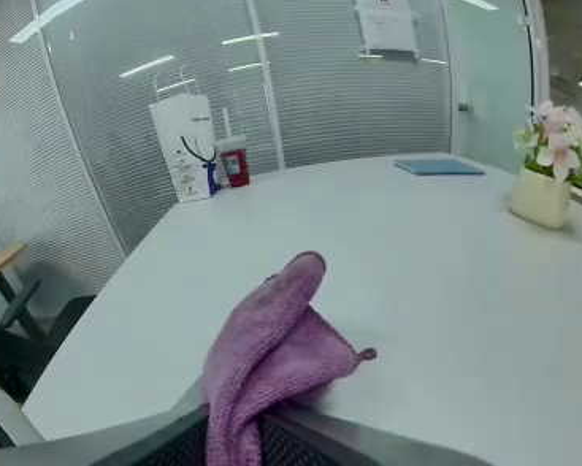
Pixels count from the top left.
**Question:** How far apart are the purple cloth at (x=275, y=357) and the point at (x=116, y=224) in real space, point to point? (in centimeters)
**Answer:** 164.8 cm.

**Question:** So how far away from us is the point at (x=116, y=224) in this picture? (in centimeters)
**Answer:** 131.1 cm.

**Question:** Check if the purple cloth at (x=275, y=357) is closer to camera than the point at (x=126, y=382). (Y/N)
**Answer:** Y.

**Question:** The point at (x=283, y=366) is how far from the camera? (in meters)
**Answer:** 0.092 m.

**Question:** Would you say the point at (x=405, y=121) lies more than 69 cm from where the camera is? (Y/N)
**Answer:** Y.

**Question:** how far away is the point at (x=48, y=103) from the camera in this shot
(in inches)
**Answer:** 37.6 in.

